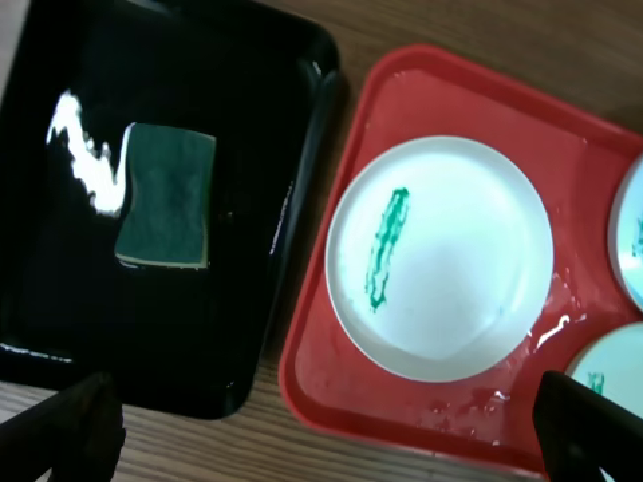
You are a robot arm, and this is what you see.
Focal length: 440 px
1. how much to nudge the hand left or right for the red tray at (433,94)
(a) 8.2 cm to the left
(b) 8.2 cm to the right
b
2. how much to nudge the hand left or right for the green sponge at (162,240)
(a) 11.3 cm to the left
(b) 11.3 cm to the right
a
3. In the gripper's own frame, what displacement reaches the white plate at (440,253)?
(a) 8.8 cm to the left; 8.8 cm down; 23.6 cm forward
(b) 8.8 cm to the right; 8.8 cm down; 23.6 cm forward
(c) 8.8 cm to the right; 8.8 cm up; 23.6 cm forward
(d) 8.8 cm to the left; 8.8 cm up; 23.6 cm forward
b
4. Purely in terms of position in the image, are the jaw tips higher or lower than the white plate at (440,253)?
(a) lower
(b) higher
a
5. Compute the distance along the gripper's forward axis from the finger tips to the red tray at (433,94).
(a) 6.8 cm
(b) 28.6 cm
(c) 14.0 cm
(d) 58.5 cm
b
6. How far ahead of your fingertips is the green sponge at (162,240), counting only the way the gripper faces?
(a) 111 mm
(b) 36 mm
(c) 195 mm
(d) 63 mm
c
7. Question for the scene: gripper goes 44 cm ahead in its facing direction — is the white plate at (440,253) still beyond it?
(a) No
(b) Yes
a
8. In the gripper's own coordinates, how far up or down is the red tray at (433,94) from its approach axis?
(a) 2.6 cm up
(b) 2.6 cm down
a
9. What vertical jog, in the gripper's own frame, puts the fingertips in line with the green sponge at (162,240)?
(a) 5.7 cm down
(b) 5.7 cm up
a
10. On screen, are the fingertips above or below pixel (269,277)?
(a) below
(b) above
a
